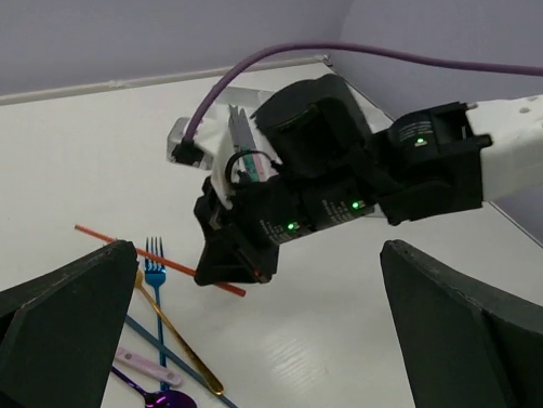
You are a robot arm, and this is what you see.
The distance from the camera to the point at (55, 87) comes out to 0.696 m.
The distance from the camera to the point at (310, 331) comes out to 0.495 m.
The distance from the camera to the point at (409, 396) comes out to 0.472 m.
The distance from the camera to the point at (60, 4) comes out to 0.607 m.
